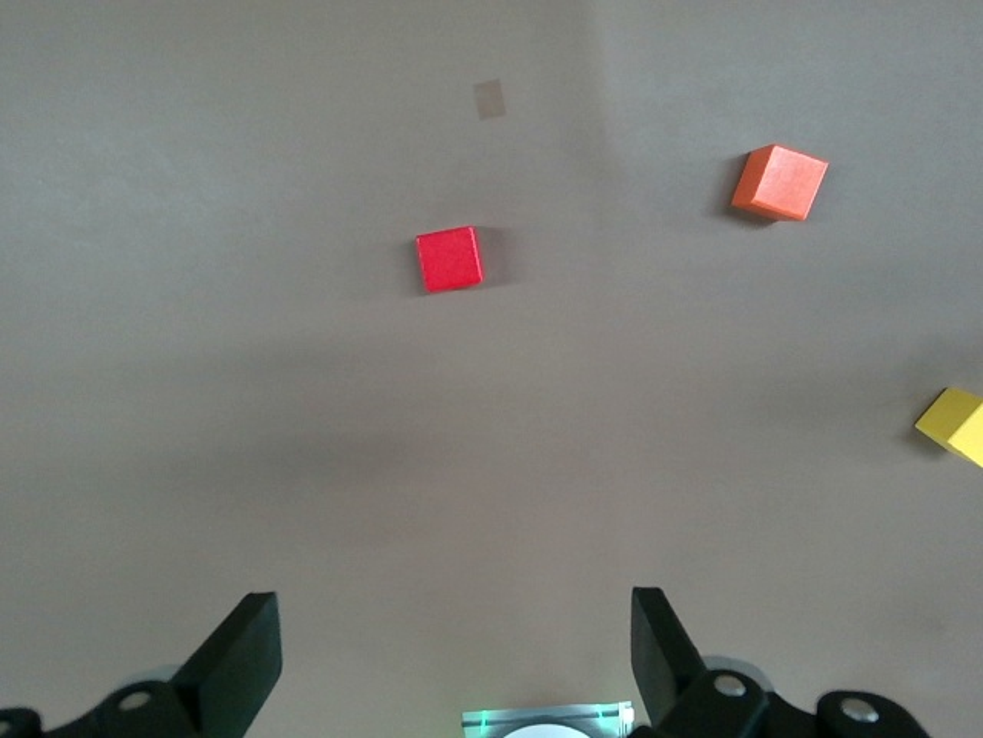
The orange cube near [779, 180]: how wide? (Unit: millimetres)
63 millimetres
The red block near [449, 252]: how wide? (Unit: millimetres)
51 millimetres
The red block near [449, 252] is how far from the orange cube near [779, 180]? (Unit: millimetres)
280 millimetres
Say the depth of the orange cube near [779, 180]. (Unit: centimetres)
48.8 centimetres
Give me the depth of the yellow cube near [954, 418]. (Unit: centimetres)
55.0 centimetres
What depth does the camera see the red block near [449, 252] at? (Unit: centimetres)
50.1 centimetres
